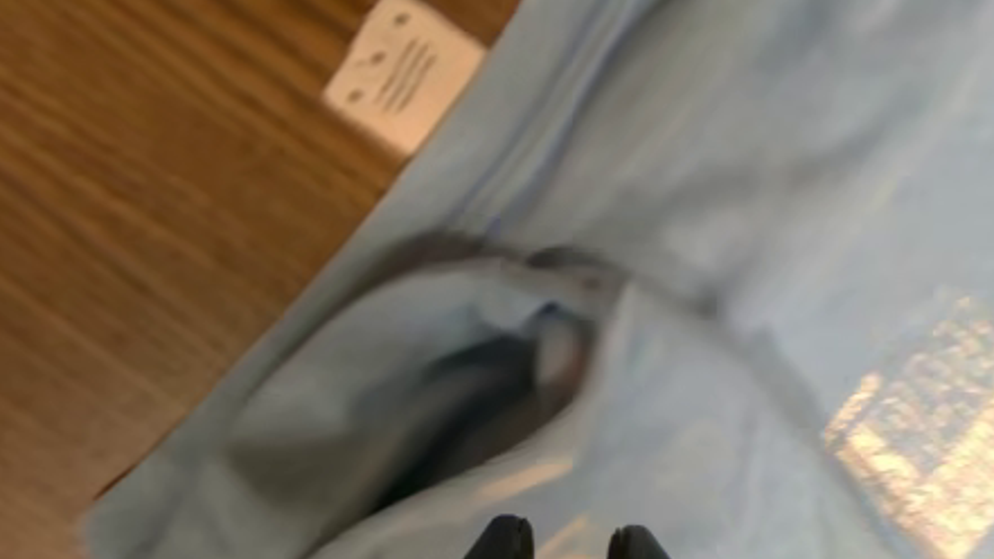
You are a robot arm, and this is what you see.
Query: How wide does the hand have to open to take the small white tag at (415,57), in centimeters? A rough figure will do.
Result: ~2 cm
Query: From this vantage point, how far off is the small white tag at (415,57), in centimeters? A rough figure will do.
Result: ~15 cm
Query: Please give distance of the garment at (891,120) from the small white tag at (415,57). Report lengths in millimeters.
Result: ~103 mm
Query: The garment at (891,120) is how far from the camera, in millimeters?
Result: ~160 mm
